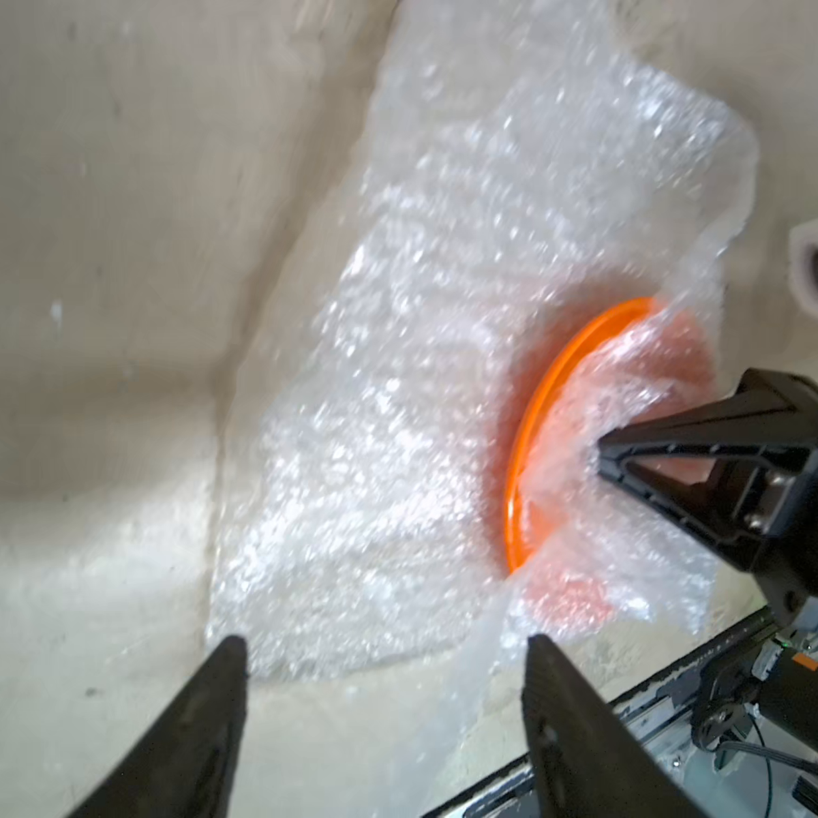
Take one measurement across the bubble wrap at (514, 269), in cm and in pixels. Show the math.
Actual size ≈ 25.5 cm
Edge pixels: (334, 674), (615, 45)
Size in pixels = √((615 − 334)² + (674 − 45)²) = 689 px
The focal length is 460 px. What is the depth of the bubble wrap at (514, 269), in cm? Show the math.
Distance = focal length × actual size / size in pixels = 460 × 25.5 / 689 = 17.0 cm
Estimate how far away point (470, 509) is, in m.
0.194
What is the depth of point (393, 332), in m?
0.156
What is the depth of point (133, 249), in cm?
11.5
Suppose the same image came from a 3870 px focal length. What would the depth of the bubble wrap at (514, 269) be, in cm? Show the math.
Distance = focal length × actual size / size in pixels = 3870 × 25.5 / 689 = 143.2 cm
